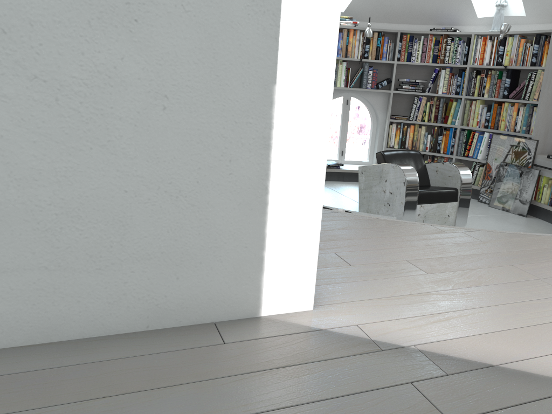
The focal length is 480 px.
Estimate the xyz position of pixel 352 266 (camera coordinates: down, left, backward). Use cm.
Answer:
(27, -28, -174)

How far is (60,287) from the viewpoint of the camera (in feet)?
3.66

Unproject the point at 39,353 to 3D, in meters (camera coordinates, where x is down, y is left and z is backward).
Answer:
(0.37, 0.54, -1.09)

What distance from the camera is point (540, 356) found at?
1229 millimetres

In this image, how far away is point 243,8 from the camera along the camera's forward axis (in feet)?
3.65

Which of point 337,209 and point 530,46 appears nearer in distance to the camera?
point 337,209

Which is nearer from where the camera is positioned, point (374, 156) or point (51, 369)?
point (51, 369)

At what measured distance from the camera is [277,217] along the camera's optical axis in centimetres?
128

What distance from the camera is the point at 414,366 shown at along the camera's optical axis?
1142mm

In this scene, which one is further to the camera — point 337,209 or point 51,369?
point 337,209

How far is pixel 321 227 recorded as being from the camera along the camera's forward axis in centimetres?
219

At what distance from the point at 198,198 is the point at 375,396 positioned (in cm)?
61

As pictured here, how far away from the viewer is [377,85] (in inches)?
253

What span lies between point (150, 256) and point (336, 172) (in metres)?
5.58

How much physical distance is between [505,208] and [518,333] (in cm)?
473

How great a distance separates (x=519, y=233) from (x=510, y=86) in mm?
4062

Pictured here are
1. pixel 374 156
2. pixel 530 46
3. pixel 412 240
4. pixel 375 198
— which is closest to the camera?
pixel 412 240

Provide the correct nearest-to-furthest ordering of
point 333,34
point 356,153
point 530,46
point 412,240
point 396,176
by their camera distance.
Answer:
point 333,34
point 412,240
point 396,176
point 530,46
point 356,153

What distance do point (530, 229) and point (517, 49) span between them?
85.3 inches

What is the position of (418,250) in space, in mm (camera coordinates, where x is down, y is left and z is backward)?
(237, -583, -1962)

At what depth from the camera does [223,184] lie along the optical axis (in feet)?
3.94

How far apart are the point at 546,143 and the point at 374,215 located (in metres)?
3.57

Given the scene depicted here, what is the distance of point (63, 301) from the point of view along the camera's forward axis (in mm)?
1127
